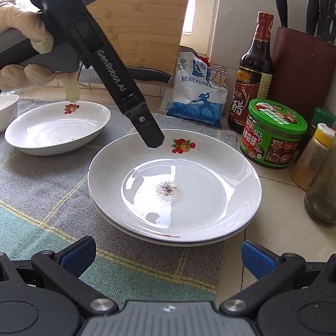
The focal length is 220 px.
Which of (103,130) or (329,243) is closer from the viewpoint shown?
(329,243)

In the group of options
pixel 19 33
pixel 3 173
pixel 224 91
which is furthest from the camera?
pixel 224 91

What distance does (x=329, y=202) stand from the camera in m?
0.219

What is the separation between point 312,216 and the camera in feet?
0.803

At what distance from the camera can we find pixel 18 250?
17.5 cm

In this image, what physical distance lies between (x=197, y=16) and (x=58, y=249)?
60.4 centimetres

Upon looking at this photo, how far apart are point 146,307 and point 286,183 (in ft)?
1.023

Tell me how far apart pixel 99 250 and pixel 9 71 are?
18.1cm

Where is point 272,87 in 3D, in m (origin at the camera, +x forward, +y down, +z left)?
(0.369, -0.153, -0.190)

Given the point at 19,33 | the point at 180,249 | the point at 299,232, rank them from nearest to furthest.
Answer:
1. the point at 19,33
2. the point at 180,249
3. the point at 299,232

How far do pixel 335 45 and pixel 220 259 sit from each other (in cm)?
39.9

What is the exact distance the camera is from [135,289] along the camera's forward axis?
0.537 feet

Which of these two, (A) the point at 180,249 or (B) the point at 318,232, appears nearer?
(A) the point at 180,249

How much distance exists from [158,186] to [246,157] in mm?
172

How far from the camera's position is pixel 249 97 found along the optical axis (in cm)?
37.7

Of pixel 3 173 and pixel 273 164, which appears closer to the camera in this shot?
pixel 3 173

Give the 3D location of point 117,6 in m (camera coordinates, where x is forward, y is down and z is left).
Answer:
(0.430, -0.390, 0.119)

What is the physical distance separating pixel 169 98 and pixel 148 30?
168 millimetres

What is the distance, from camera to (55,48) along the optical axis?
5.86 inches

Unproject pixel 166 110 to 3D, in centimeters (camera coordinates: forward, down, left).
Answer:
(47.9, -12.4, 0.4)

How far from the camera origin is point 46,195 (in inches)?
9.51

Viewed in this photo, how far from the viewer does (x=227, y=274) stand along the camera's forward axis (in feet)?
0.599

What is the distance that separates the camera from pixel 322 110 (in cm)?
29.8
